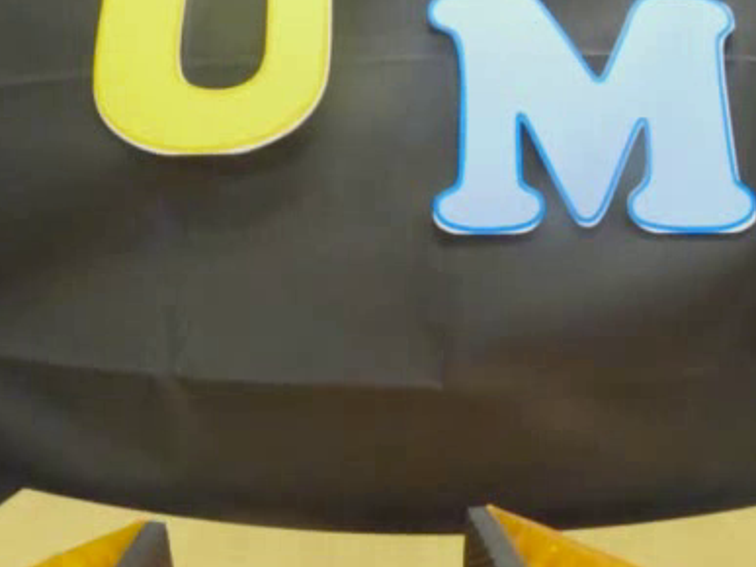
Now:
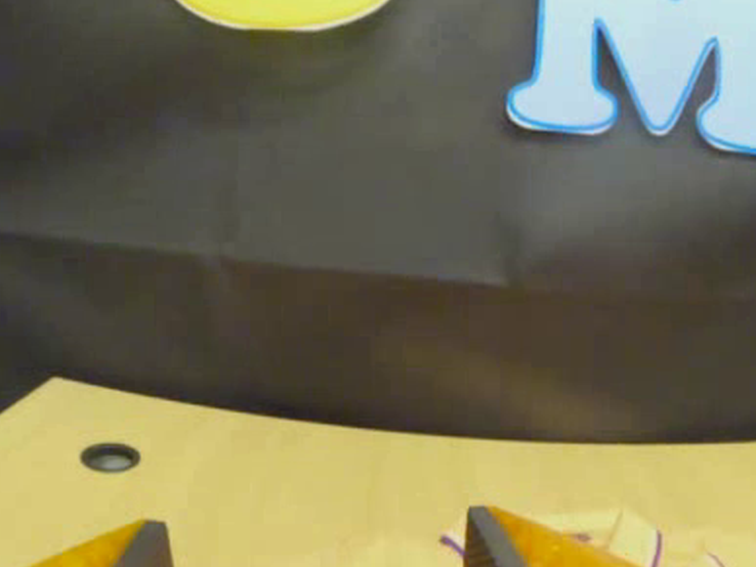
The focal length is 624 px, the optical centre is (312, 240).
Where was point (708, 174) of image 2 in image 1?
[644, 258]
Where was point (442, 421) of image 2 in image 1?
[395, 517]
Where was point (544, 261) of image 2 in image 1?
[479, 363]
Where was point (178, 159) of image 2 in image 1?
[121, 281]
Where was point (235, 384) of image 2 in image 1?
[195, 490]
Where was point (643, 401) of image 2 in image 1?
[596, 486]
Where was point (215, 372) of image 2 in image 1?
[175, 479]
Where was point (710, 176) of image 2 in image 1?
[646, 260]
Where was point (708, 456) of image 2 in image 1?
[664, 535]
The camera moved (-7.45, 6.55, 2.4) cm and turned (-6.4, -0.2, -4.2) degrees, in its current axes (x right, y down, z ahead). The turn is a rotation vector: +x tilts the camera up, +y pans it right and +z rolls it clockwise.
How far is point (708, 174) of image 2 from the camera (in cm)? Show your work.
In image 1: (644, 258)
Lens distortion: too large to triangulate
Depth ≈ 59.3 cm
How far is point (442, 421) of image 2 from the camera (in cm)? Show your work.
In image 1: (395, 517)
Lens distortion: too large to triangulate
Depth ≈ 68.4 cm
